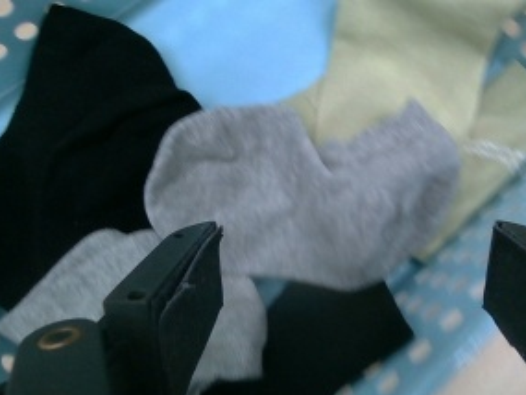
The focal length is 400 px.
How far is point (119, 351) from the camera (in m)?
0.066
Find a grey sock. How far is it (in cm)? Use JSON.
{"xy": [327, 216], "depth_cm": 17.6}
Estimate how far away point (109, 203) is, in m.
0.172
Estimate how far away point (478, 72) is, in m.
0.196
